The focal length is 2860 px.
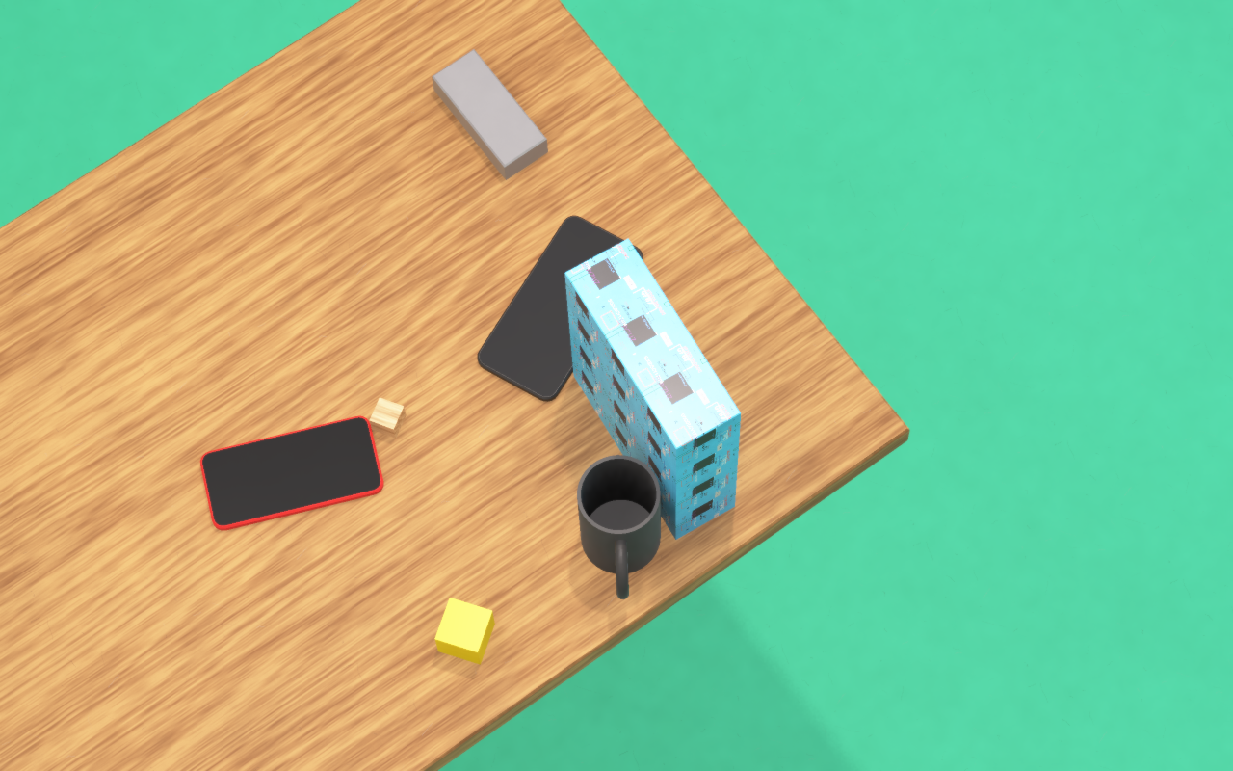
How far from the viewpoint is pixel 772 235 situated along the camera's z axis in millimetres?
3216

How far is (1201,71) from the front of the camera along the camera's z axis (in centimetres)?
328.2

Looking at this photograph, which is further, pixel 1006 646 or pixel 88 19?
pixel 88 19

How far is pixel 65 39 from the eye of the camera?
3.323m

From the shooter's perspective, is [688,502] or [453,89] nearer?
[688,502]

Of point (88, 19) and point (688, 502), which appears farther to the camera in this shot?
point (88, 19)

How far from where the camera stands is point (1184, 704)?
3.011 meters

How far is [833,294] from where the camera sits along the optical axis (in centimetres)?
318.9

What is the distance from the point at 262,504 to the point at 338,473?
0.067 metres

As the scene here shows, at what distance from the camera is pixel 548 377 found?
2.391 metres

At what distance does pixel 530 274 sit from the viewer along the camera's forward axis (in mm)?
2425

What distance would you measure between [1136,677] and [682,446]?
1.043 metres

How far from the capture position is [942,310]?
125.17 inches

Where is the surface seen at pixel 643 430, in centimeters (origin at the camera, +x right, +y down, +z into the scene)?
(2.1, 3.5, 222.6)

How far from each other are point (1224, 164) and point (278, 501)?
4.442 feet

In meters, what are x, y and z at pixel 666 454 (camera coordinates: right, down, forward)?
(0.038, 0.053, 2.192)

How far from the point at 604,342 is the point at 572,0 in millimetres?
1211
